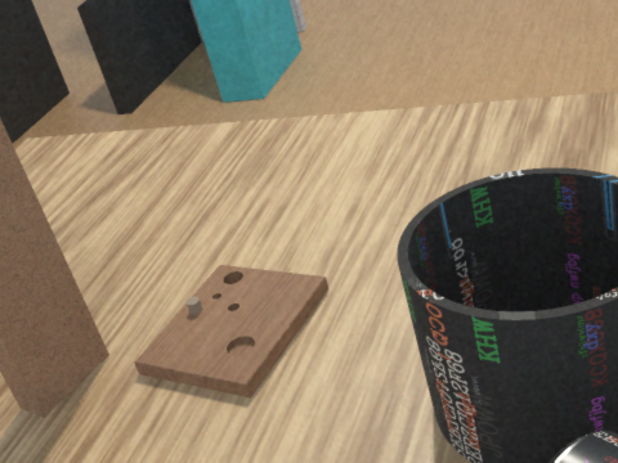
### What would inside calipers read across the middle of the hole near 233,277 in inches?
0.5 inches

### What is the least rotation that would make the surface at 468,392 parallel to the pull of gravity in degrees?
1 deg

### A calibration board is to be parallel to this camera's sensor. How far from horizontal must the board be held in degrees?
59 deg

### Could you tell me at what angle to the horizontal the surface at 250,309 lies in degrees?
0 deg

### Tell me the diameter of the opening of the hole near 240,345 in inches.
0.7 inches

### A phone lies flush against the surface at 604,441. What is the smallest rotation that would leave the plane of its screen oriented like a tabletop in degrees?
26 deg

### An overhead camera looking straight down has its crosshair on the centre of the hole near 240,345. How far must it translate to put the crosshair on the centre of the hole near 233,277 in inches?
2.8 inches

